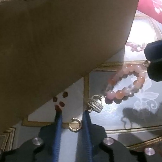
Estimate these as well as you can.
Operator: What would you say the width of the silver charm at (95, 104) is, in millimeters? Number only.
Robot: 16
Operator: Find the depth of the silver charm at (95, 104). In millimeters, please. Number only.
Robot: 135
